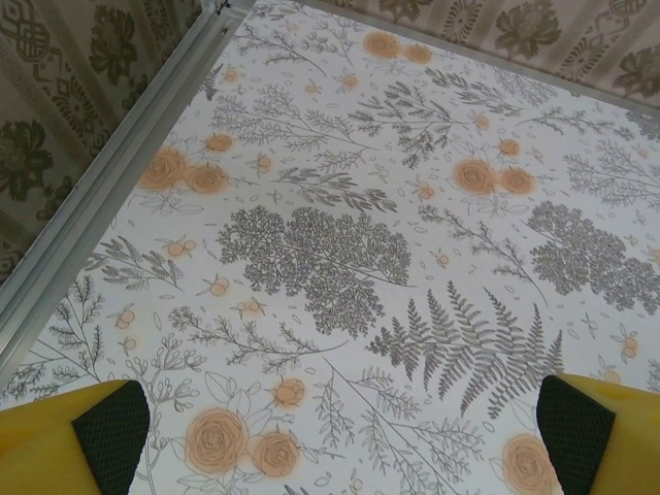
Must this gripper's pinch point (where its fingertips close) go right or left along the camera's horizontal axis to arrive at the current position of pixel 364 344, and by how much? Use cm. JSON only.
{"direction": "right", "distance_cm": 2.1}

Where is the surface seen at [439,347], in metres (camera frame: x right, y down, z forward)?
(0.081, 0.075, 0.305)

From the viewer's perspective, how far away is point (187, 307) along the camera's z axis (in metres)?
0.297

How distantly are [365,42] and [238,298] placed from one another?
30.9 cm

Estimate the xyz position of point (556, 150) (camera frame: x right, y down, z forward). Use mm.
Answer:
(223, -98, 399)

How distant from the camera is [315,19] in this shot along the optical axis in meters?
0.440

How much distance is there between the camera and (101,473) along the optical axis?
78 mm

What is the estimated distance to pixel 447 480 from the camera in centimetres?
26.9

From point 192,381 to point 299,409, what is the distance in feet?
0.253

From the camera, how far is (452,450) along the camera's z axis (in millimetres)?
276

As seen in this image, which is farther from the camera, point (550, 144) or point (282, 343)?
point (550, 144)

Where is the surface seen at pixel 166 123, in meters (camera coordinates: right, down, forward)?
(-0.152, -0.114, 0.365)

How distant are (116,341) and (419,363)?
8.63 inches

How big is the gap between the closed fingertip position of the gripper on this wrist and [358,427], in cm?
20.4

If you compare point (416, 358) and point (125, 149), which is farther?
point (125, 149)

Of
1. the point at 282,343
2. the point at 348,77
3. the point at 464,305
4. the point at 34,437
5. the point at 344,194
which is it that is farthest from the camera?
the point at 348,77

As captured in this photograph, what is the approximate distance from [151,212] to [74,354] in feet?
0.386

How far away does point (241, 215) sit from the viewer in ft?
1.093

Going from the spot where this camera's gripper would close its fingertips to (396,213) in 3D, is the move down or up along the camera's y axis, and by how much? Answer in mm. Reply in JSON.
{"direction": "up", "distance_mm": 64}

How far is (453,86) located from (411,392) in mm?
311

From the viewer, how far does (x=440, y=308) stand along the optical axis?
318mm

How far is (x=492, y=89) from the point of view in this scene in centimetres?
42.4

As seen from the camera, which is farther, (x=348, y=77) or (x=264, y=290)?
(x=348, y=77)

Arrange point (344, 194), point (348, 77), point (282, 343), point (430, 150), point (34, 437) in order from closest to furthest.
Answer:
point (34, 437) → point (282, 343) → point (344, 194) → point (430, 150) → point (348, 77)

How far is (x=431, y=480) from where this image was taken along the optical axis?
268 millimetres

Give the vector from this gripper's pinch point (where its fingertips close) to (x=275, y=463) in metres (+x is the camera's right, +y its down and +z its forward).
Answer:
(-0.040, 0.107, 0.168)

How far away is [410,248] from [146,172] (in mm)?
233
